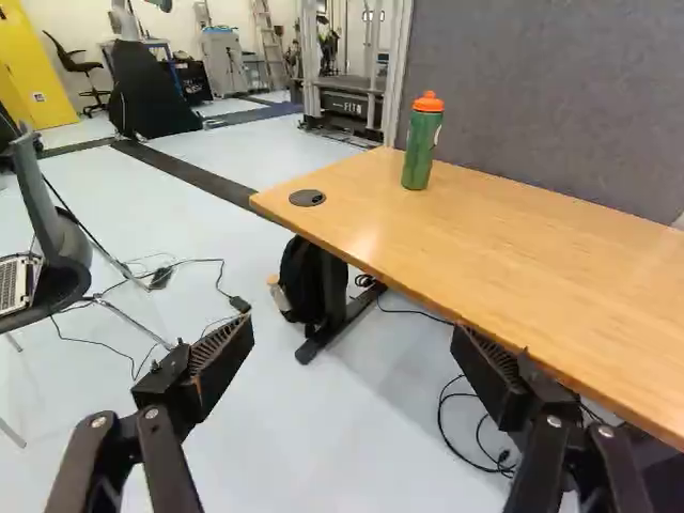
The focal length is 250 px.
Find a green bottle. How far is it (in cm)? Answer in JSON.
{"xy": [429, 107], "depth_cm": 56.6}
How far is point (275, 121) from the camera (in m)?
3.985
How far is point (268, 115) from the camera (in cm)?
422.7
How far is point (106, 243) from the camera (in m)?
1.595
